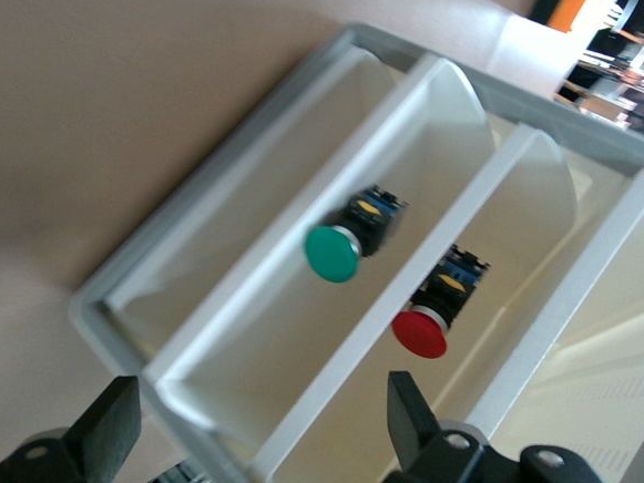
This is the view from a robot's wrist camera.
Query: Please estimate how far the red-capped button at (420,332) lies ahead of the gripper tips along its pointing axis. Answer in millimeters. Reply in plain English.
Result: Only counting the approach direction, the red-capped button at (420,332) is forward of the fingertip plane by 100 millimeters.
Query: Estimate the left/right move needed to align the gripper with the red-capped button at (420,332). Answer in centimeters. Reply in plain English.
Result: Taken left-right from the claw, the red-capped button at (420,332) is located 8.9 centimeters right.
